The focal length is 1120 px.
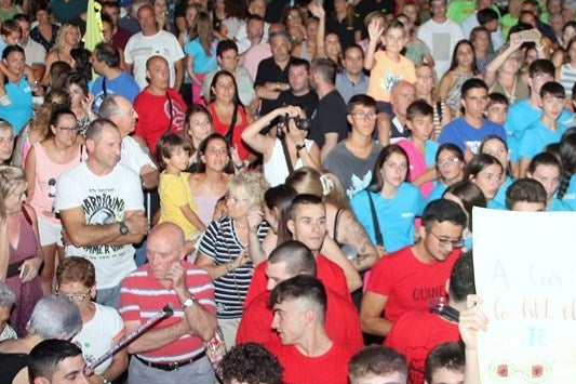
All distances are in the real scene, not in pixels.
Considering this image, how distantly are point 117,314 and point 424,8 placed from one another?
10932mm

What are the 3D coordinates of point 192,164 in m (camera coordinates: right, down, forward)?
(-0.65, -0.19, 7.88)

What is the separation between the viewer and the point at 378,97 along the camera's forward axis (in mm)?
10116

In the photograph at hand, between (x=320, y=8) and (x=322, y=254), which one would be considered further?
(x=320, y=8)

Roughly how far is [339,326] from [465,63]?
5856 mm

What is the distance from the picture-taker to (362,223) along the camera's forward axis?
23.8 feet

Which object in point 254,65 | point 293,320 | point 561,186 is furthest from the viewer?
point 254,65

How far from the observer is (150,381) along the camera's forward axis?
240 inches

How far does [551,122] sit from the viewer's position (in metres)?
8.58

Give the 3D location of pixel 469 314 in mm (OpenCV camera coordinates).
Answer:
(647, 436, 3970)

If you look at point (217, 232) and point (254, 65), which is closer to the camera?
point (217, 232)

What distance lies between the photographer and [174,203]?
750 cm

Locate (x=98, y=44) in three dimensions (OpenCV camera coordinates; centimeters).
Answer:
(-167, -131, 1016)

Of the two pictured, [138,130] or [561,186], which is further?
[138,130]

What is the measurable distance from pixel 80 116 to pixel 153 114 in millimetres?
620

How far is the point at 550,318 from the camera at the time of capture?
3967 mm

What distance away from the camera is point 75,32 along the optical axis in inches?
448

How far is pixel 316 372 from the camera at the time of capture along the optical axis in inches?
207

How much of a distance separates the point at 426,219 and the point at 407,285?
1.27 ft

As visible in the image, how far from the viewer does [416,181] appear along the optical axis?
7.91 metres

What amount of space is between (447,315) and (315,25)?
7.68 meters

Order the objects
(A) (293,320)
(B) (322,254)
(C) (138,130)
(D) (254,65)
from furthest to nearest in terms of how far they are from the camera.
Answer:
(D) (254,65) > (C) (138,130) > (B) (322,254) > (A) (293,320)

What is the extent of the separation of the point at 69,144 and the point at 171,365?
2345 mm
